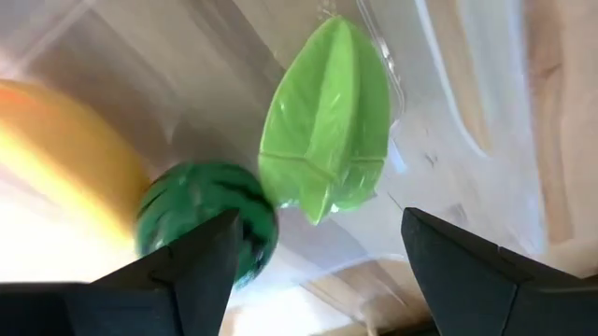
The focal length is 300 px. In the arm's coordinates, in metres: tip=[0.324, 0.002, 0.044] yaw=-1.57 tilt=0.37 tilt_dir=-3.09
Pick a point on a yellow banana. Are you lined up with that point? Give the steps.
Yellow banana: pixel (64, 148)
Where the gripper would land: (319, 133)
Gap right in the picture ≈ -0.095 m
Gap up in the picture ≈ 0.022 m (measured parallel to the ground, though from here the point appears below the landing spot)
Picture right, in the arm's axes = (cos(yaw), sin(yaw)) = (cos(-1.57), sin(-1.57)) = (0.001, -1.000)
Picture up, in the arm's axes = (-sin(yaw), cos(yaw)) = (1.000, 0.001)
Move = gap right × picture right + gap up × picture up = -0.095 × (0.001, -1.000) + 0.022 × (1.000, 0.001) = (0.022, 0.095) m
New position = tip + move = (0.324, 0.002) + (0.022, 0.095) = (0.346, 0.097) m
Length of the move = √(0.022² + 0.095²) = 0.098 m
Lined up (within 0.02 m)? 0.098 ≥ 0.02, so no
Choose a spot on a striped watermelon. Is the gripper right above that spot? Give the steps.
Striped watermelon: pixel (202, 210)
Where the gripper would land: (319, 133)
Gap right in the picture ≈ -0.047 m
Gap up in the picture ≈ 0.001 m
Picture right, in the arm's axes = (cos(yaw), sin(yaw)) = (cos(-1.57), sin(-1.57)) = (0.001, -1.000)
Picture up, in the arm's axes = (-sin(yaw), cos(yaw)) = (1.000, 0.001)
Move = gap right × picture right + gap up × picture up = -0.047 × (0.001, -1.000) + 0.001 × (1.000, 0.001) = (0.001, 0.047) m
New position = tip + move = (0.324, 0.002) + (0.001, 0.047) = (0.325, 0.049) m
Length of the move = √(0.001² + 0.047²) = 0.047 m
Lined up (within 0.02 m)? 0.047 ≥ 0.02, so no
